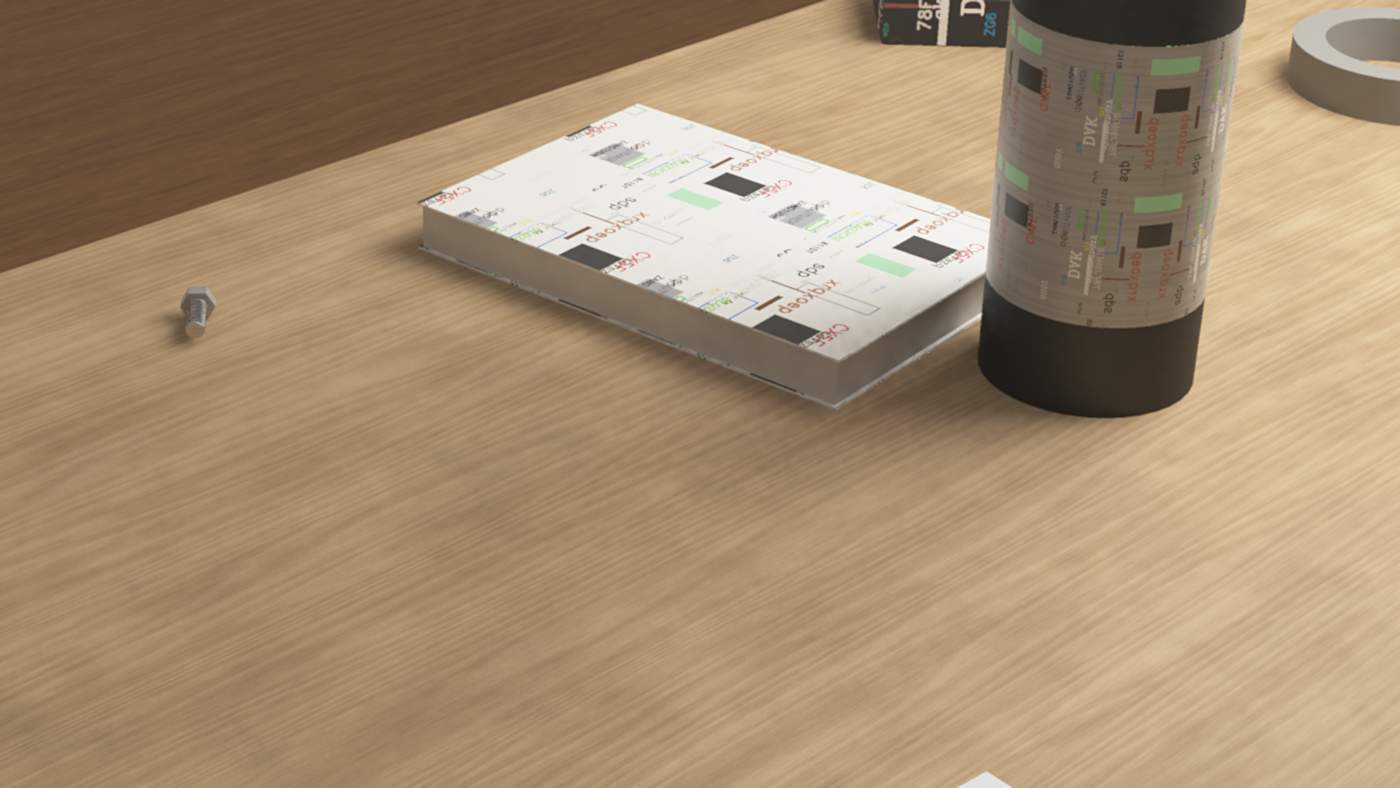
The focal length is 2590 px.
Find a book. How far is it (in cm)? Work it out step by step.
Position in the image: (723, 250)
Edge pixels: (481, 173), (962, 330)
Apparent size = √((962 − 481)² + (330 − 173)²) = 506 px
True size ≈ 23.0 cm
Distance from the camera = focal length × true size ÷ apparent size = 2590 × 23.0 ÷ 506 = 117.7 cm
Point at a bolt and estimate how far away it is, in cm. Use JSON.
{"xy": [197, 309], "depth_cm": 105.3}
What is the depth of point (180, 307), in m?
1.06
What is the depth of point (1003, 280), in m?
1.02
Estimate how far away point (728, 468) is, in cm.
97.3
